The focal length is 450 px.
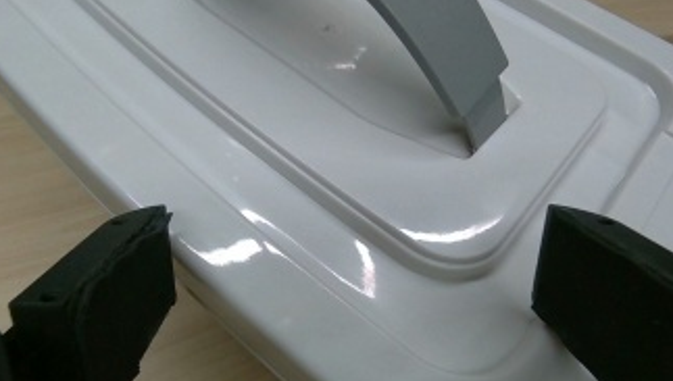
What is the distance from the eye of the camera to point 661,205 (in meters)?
0.14

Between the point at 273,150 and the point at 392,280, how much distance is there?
5.1cm

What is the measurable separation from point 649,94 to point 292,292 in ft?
0.57

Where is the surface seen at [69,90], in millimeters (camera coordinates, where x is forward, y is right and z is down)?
(132, -80, -30)

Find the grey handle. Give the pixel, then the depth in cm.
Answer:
(442,42), 12.0 cm

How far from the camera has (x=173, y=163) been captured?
0.12m

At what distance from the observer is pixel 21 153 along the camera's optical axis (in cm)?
26.0

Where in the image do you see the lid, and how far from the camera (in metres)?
(313, 198), 0.124 metres

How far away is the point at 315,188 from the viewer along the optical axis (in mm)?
124

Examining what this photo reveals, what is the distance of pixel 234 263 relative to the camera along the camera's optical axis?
9.6 centimetres

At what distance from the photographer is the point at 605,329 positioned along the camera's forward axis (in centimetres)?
8.0

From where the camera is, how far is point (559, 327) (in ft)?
0.30

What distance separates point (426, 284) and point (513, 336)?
0.86 inches

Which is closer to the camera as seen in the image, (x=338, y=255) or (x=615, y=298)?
(x=615, y=298)

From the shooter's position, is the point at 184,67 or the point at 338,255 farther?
the point at 184,67

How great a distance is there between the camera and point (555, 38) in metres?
0.20

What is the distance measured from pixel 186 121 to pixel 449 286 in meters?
0.09

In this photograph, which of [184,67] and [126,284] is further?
[184,67]

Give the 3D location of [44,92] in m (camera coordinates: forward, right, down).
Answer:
(0.129, -0.085, -0.029)
